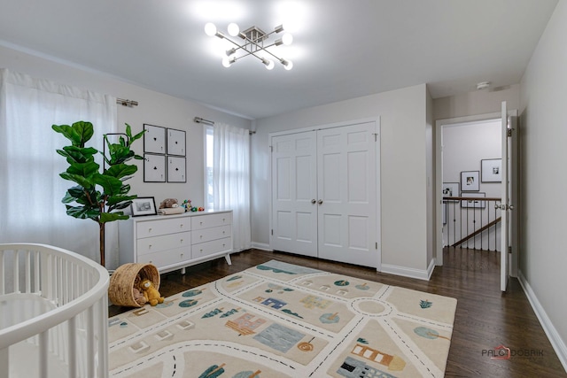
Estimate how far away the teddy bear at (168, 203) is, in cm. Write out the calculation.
Endpoints: (159, 204), (178, 202)
Real size ≈ 24.6 cm
Apparent size = sqrt((178 - 159)^2 + (204 - 202)^2) = 19 px
Focal length ≈ 270 px
Distance from the camera = focal length * real size / apparent size = 270 * 24.6 / 19 = 349.6 cm
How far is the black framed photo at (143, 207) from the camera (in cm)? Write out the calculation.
Endpoints: (130, 206), (156, 206)
Real size ≈ 32.4 cm
Apparent size = 156 - 130 = 26 px
Distance from the camera = focal length * real size / apparent size = 270 * 32.4 / 26 = 336.5 cm
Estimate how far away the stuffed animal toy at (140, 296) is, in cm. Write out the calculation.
Endpoints: (134, 287), (143, 305)
Real size ≈ 20.0 cm
Apparent size = sqrt((143 - 134)^2 + (305 - 287)^2) = 20 px
Distance from the camera = focal length * real size / apparent size = 270 * 20.0 / 20 = 270.0 cm
